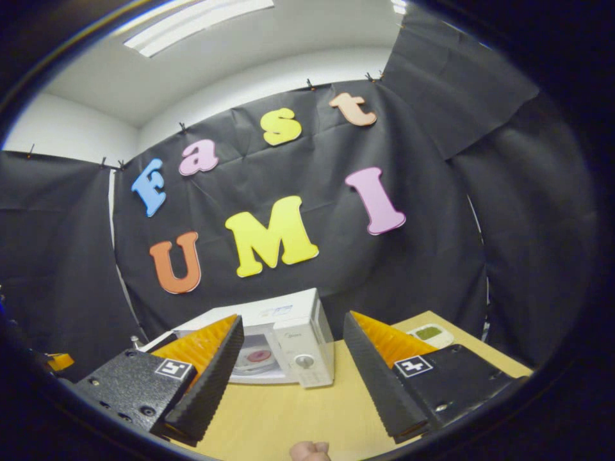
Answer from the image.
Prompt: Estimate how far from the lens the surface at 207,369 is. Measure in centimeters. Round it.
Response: That's 7 centimeters.

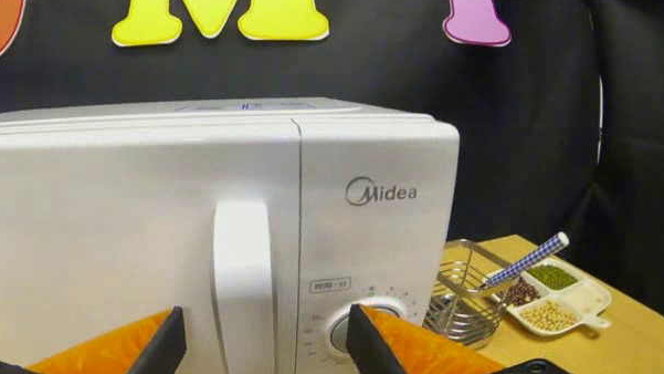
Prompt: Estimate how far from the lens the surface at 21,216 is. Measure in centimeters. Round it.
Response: That's 11 centimeters.

